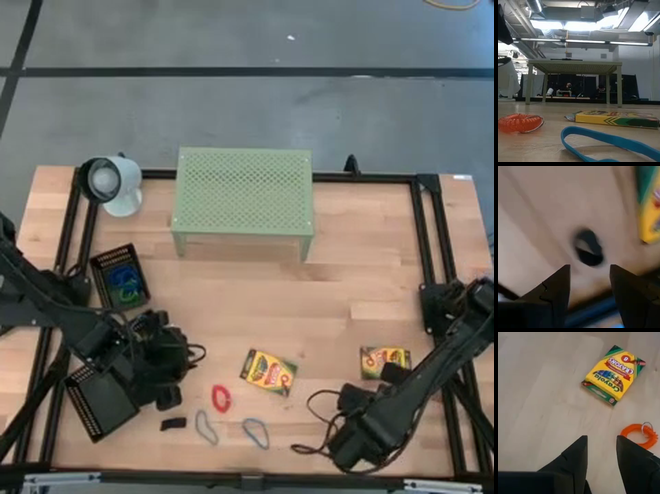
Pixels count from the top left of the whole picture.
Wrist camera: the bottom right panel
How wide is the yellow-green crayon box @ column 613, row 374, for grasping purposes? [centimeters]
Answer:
7.2 cm.
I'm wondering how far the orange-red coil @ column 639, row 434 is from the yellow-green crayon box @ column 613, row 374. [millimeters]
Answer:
112 mm.
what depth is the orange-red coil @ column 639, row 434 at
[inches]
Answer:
9.3 in.
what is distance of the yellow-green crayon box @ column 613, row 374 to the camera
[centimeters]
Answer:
26.4 cm.
